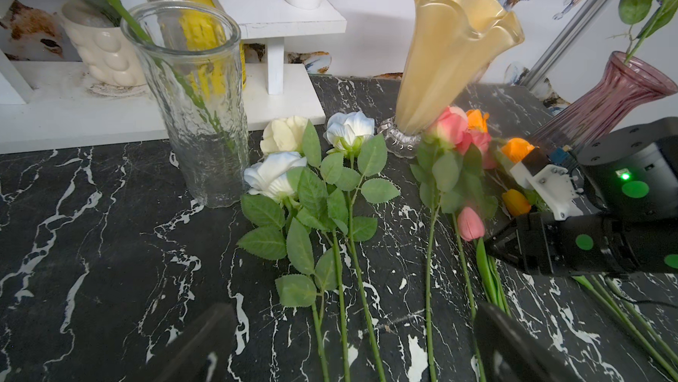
So, is the white-blue rose seen at [350, 129] within 20 mm of the straight line the gripper's pointing along?
no
Which side of the image would the pink tulip seen at [472, 229] move toward on its way to the white-blue rose seen at [350, 129], the left or the right?
left
Which way does the white-blue rose seen at [350, 129] have to go in the picture to reach the pink tulip seen at [472, 229]? Up or down?
down
